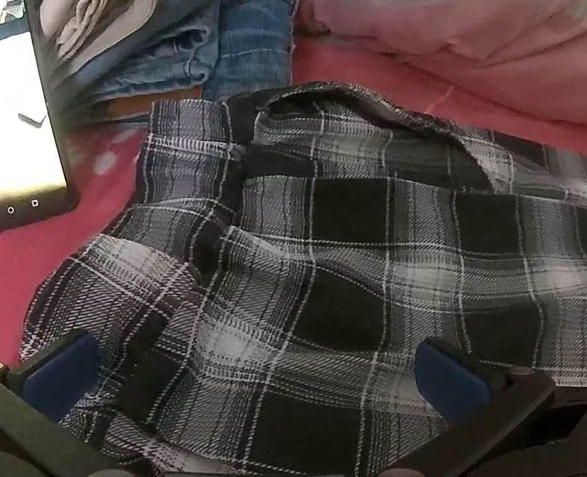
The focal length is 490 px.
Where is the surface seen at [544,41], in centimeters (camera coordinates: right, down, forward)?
(15.7, -12.0, 26.1)

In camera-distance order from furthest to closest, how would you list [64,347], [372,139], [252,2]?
1. [252,2]
2. [372,139]
3. [64,347]

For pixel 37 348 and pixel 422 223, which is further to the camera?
pixel 422 223

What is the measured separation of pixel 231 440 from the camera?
5.27 inches

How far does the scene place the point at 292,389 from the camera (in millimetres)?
149

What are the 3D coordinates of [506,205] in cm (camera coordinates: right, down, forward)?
(9.4, -1.4, 20.4)

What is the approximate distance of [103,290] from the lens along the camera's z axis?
15.1cm

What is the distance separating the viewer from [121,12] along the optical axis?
216 mm

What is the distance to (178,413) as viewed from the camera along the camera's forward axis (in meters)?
0.139

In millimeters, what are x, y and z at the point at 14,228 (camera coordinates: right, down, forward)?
(-147, -5, 233)

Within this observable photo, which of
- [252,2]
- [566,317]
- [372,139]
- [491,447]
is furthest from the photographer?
[252,2]

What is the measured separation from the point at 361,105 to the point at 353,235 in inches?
2.34

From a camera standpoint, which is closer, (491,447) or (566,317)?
(491,447)

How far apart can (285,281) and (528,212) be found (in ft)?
0.375

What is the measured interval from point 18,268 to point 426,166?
194mm

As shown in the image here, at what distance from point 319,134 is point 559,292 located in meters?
0.121

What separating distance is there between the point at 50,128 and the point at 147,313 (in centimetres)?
13.7

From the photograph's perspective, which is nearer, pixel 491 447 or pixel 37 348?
pixel 491 447

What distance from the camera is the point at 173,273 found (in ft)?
0.523

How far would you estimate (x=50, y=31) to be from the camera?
0.215 m

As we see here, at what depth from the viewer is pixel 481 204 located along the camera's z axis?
20.3 cm

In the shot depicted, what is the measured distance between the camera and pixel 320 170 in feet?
0.668

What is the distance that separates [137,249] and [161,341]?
0.033 m
